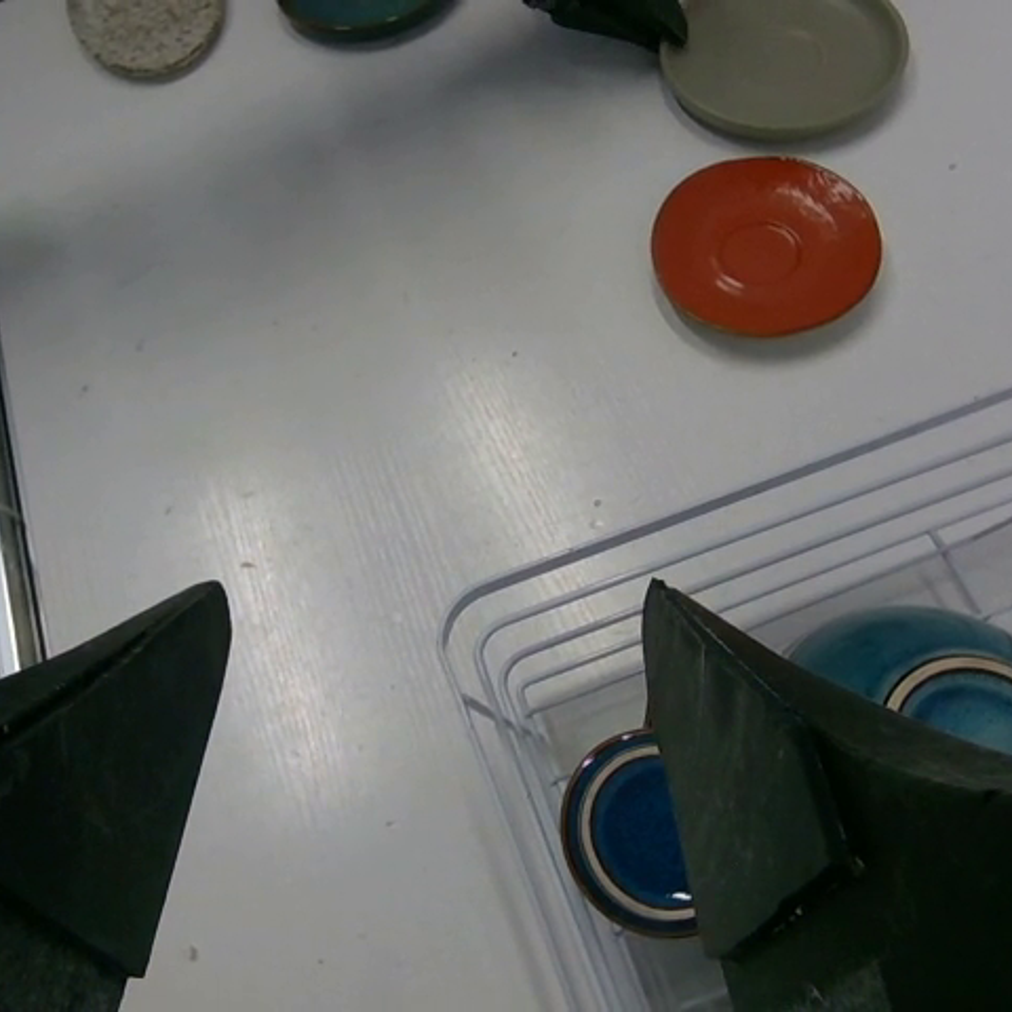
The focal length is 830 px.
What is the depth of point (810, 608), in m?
0.374
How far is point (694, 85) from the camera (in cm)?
50.6
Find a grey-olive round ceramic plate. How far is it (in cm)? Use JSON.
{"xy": [779, 68], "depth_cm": 50.3}
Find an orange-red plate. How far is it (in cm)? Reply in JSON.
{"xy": [766, 243], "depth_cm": 44.7}
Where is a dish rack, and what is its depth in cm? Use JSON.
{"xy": [981, 511], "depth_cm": 38.1}
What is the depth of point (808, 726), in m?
0.084
